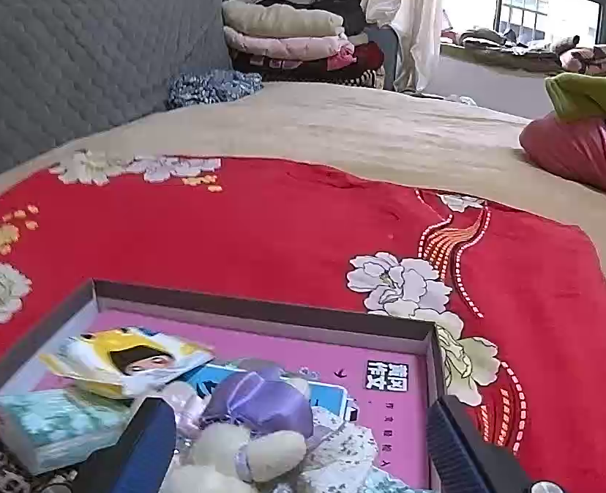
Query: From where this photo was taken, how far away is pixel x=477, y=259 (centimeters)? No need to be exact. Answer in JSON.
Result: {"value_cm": 47}
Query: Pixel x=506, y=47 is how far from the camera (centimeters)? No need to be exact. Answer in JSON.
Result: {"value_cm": 244}
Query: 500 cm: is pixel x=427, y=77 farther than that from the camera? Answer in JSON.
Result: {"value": false}
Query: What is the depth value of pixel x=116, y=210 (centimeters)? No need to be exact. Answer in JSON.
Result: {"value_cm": 54}
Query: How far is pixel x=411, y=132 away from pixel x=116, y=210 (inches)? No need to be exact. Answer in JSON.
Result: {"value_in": 30}
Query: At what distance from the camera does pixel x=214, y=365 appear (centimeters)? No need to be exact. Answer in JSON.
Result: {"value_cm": 29}
